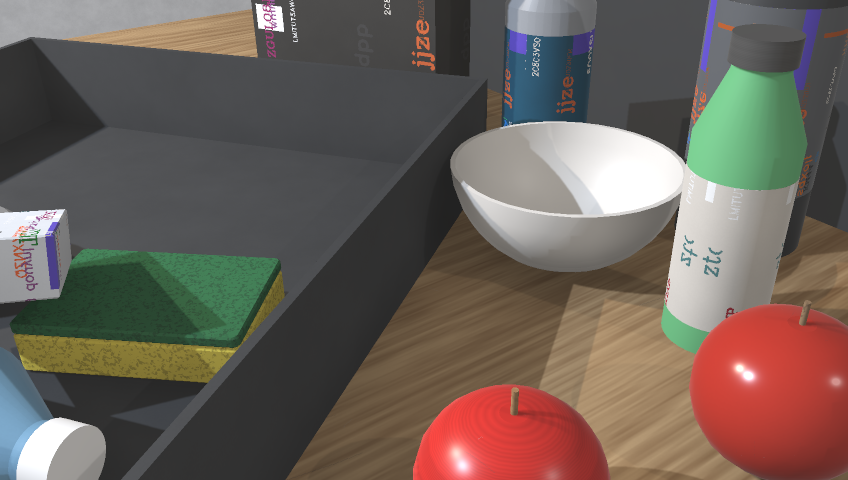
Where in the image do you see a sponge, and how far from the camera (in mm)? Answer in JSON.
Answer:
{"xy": [148, 314], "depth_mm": 383}

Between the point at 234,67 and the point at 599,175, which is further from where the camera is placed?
the point at 234,67

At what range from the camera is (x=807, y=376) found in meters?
0.291

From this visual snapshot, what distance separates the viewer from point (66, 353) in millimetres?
382

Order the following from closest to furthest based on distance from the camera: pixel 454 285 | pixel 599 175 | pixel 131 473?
pixel 131 473 → pixel 454 285 → pixel 599 175

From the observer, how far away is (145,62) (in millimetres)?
641

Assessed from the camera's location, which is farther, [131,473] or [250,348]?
[250,348]

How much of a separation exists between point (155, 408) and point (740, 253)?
0.280m

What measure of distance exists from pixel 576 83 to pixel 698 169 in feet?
0.768

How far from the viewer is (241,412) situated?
0.939 ft

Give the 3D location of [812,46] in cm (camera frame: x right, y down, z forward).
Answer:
(20.4, -10.2, 41.6)

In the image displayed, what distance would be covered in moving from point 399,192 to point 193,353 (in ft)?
0.427

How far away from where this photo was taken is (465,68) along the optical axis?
0.626 m

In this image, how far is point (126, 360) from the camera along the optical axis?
37.9 cm

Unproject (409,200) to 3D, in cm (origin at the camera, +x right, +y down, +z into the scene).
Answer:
(-0.8, -2.2, 43.2)

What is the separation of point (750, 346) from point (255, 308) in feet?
0.735

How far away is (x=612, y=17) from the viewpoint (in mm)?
875

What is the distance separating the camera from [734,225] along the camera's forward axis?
0.362 m

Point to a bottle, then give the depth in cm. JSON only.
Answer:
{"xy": [737, 186], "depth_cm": 35.4}
